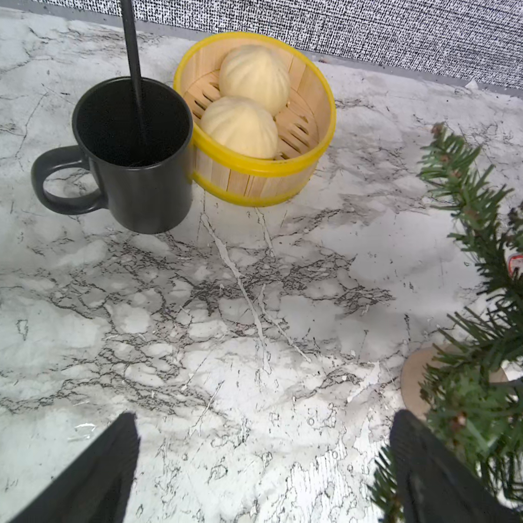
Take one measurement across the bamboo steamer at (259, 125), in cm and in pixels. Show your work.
Physical size ≈ 17.2 cm
Edge pixels: (239, 31), (277, 203)
Apparent size = √((277 − 239)² + (203 − 31)²) = 176 px
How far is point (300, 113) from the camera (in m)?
0.337
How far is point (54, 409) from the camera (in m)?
0.229
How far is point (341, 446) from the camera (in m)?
0.263
